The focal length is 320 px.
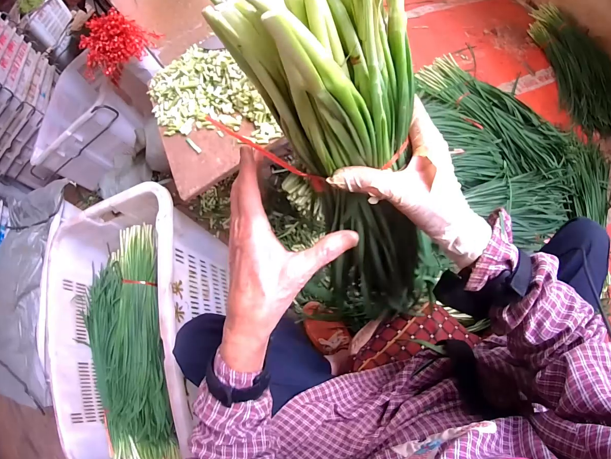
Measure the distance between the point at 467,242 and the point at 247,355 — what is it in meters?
0.207

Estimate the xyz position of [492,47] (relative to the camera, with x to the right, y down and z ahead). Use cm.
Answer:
(69.9, -67.3, 88.8)

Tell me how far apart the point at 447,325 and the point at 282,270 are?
40.7 cm

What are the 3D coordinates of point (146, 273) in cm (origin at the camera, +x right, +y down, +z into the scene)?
(-38.9, 11.0, 69.9)

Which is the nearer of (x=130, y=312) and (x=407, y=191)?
(x=407, y=191)

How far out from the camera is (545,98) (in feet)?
2.594

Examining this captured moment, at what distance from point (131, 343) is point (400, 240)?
2.136 feet

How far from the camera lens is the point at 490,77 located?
2.768ft

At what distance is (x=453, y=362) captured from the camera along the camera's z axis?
0.407 meters

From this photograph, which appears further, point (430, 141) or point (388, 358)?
point (388, 358)

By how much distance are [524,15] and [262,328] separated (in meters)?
1.587

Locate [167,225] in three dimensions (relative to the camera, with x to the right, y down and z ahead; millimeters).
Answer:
(-263, -5, 561)

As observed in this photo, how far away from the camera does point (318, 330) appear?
735mm

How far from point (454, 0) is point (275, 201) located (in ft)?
3.905

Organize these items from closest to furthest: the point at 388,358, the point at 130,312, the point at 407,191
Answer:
the point at 407,191 → the point at 388,358 → the point at 130,312

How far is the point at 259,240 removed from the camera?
9.85 inches

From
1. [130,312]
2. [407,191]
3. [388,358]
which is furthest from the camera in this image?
[130,312]

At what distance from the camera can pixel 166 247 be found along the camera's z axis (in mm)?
552

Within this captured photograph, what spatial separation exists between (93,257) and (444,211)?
37.04 inches

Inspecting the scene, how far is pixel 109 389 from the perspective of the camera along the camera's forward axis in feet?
2.015

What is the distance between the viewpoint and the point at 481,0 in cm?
97.8

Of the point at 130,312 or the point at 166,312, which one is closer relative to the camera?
the point at 166,312

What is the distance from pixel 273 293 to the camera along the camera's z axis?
0.246 metres
